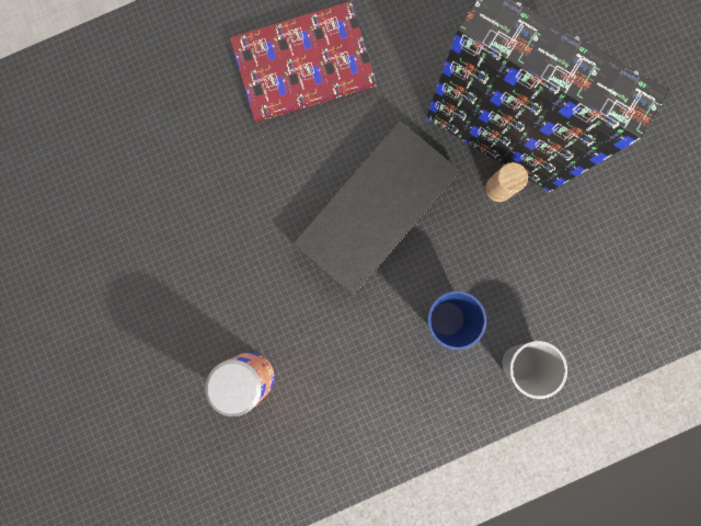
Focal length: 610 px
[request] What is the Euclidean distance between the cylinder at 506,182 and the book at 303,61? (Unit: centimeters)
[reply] The straight-line distance between the cylinder at 506,182 and the book at 303,61 is 33 centimeters.
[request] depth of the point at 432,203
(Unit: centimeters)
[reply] The point at 432,203 is at a depth of 82 centimeters.
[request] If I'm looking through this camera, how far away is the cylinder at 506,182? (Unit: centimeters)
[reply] The cylinder at 506,182 is at a depth of 78 centimeters.
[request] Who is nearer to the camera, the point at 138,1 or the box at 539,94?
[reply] Of the point at 138,1 and the box at 539,94, nearest the camera position is the box at 539,94.
